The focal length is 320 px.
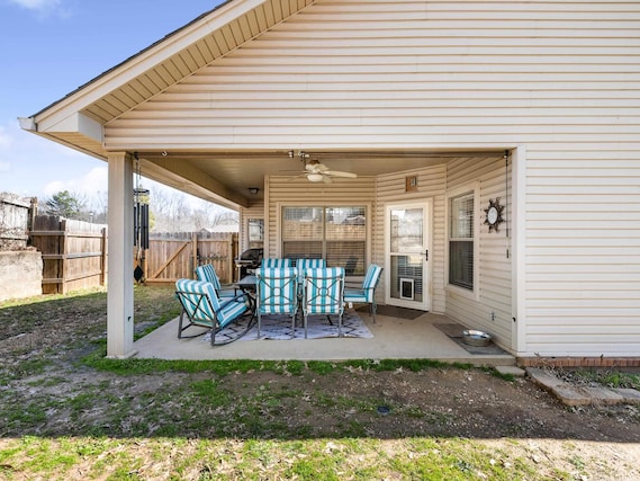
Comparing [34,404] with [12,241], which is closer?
[34,404]

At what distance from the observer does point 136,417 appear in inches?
104

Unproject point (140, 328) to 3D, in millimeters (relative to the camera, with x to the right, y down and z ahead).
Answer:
(-2941, 1431, 5087)

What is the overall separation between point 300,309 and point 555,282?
3.34 metres

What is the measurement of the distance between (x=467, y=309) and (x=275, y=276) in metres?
3.09

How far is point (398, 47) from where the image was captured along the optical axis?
12.5 feet

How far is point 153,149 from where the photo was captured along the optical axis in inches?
146

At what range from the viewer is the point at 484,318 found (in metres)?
4.71

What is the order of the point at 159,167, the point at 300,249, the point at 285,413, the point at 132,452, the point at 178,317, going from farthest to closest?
1. the point at 300,249
2. the point at 178,317
3. the point at 159,167
4. the point at 285,413
5. the point at 132,452

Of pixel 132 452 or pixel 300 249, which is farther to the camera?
pixel 300 249

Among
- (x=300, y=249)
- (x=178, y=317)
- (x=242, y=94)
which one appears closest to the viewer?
(x=242, y=94)

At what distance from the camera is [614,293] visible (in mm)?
3937

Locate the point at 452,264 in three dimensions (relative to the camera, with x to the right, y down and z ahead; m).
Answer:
(2.31, 0.42, 5.74)

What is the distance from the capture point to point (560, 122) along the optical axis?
3920 mm

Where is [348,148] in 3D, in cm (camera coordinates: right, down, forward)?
(32, -109, 381)

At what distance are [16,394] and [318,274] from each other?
11.4 ft

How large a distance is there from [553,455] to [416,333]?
242cm

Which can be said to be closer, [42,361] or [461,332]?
[42,361]

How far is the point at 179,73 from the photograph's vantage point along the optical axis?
3610mm

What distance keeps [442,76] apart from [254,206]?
861 centimetres

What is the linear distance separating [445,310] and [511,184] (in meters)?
2.68

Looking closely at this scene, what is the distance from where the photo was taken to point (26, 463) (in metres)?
2.06

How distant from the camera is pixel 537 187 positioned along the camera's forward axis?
12.8 feet
